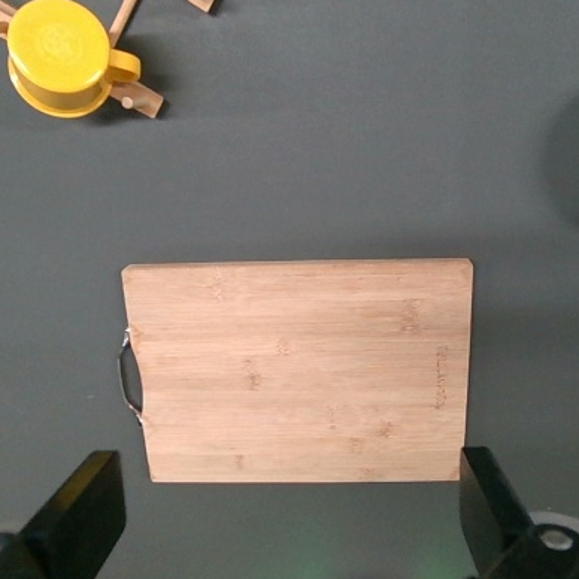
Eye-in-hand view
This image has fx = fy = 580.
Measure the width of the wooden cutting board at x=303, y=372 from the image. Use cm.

about 32.5cm

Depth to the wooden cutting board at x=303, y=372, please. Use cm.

about 57.4cm

